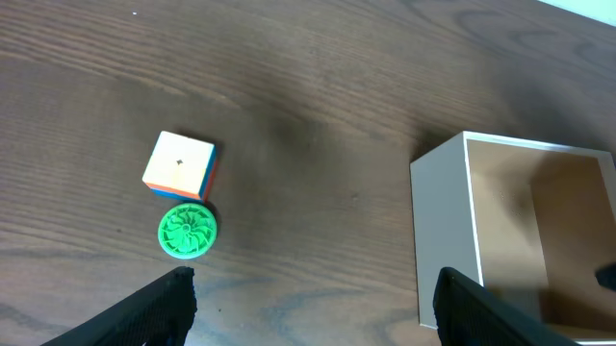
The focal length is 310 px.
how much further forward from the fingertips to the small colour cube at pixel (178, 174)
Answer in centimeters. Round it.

That'd be 18 centimeters.

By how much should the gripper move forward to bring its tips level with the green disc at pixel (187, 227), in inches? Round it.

7 inches.

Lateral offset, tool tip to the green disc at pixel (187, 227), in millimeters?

My estimate is 114 millimeters to the left.

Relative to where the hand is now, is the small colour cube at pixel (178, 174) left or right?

left

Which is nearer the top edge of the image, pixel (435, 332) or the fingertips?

The fingertips are nearer the top of the image than pixel (435, 332).

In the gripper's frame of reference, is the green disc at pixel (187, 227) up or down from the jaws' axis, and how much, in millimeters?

Move 99 millimeters down.

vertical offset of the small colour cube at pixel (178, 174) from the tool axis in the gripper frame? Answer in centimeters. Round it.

Move the gripper 5 centimeters down.

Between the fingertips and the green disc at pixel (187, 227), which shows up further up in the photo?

In the photo, the green disc at pixel (187, 227) appears further up.

